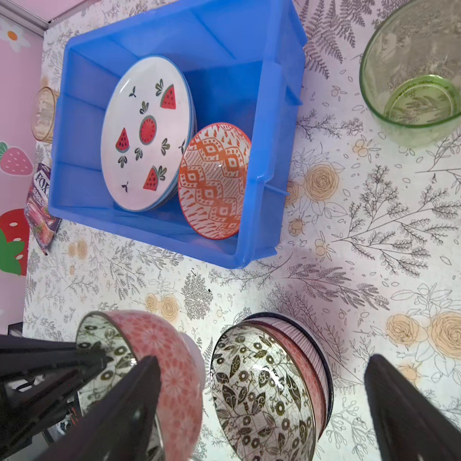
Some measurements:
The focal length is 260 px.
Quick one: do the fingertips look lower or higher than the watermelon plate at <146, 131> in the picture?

Lower.

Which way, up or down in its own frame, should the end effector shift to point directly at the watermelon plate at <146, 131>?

Up.

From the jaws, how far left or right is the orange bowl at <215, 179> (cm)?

5.6 centimetres left.

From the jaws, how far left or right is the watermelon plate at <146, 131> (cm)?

16.5 centimetres left.

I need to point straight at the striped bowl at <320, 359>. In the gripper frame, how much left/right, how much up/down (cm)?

5.4 centimetres right, 11.6 centimetres down.

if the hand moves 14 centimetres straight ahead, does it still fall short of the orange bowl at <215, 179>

Yes.

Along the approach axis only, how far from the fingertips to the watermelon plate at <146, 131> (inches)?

13.3 inches.

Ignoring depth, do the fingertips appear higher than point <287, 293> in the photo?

No.

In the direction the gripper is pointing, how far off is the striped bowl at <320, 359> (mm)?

93 millimetres.

